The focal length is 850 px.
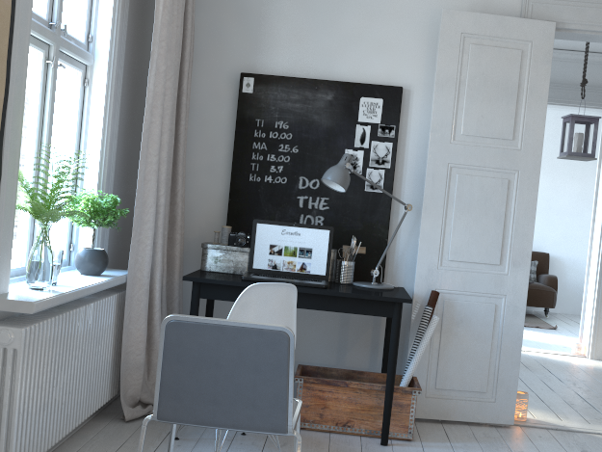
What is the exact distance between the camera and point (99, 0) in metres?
4.19

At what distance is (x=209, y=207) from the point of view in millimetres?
5079

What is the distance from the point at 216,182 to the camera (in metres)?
5.07

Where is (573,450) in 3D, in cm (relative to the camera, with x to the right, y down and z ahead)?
(147, 121, 458)

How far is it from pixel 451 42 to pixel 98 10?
1941mm

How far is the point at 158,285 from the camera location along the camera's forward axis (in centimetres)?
439

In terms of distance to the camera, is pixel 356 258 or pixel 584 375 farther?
pixel 584 375

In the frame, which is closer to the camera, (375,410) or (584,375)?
(375,410)

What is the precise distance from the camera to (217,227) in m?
5.08

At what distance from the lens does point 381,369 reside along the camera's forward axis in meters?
4.84

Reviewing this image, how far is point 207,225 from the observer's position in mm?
5083

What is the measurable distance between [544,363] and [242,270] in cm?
374

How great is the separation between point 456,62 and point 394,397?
1897 mm

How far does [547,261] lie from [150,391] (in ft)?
27.2

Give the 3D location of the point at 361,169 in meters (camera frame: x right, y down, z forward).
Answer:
(0.35, -0.33, 4.97)

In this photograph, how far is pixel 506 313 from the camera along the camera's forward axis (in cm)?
490

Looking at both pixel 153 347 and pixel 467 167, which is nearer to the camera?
pixel 153 347

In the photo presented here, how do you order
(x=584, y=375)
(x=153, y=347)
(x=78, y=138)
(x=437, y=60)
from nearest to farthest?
(x=78, y=138) < (x=153, y=347) < (x=437, y=60) < (x=584, y=375)

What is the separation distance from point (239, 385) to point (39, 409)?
100 cm

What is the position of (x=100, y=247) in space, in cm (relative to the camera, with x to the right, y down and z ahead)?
(-101, 11, 430)

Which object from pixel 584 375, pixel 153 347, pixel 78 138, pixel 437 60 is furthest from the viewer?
pixel 584 375

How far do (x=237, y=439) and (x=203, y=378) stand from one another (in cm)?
157

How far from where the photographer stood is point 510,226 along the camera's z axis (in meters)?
4.90
